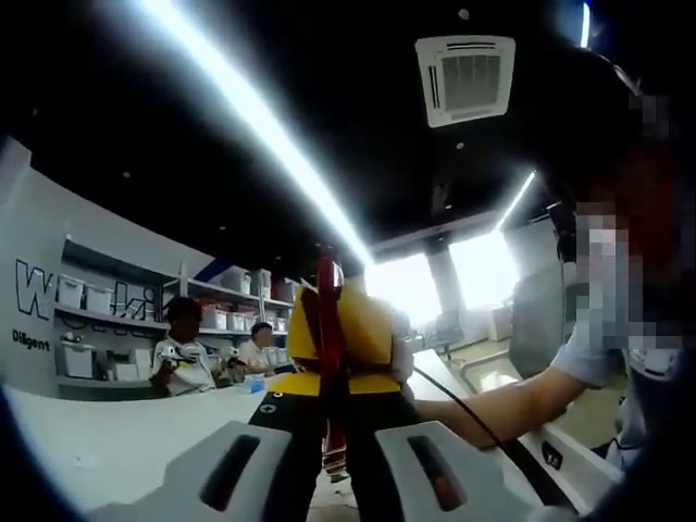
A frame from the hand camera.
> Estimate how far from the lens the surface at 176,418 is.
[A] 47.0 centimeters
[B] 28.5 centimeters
A
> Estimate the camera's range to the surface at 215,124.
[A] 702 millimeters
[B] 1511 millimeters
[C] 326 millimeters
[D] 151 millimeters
B
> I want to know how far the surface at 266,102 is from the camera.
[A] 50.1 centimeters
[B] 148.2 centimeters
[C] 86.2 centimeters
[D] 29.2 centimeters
B
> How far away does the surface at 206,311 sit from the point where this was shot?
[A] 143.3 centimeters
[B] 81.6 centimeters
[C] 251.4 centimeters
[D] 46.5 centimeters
C
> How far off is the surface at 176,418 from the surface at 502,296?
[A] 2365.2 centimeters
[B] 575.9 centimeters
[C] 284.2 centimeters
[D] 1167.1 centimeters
B
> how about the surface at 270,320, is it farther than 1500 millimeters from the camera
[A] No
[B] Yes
B
